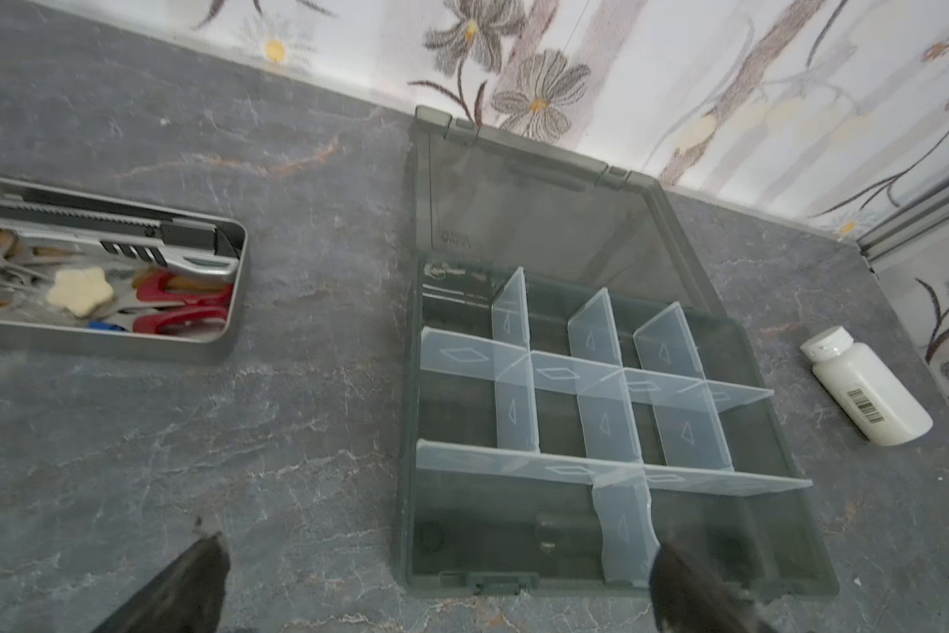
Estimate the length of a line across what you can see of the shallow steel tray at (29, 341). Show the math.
Physical size ≈ 9.6 cm
Edges: (20, 349), (34, 182)
Size in pixels = sqrt((34 - 20)^2 + (349 - 182)^2) = 168 px
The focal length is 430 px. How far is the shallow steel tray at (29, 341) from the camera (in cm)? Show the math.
Distance from the camera = focal length * physical size / size in pixels = 430 * 9.6 / 168 = 24.6 cm
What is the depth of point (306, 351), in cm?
29.2
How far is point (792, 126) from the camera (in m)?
0.516
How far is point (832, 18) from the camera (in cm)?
42.3
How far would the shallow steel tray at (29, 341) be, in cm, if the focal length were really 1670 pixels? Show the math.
Distance from the camera = focal length * physical size / size in pixels = 1670 * 9.6 / 168 = 95.4 cm
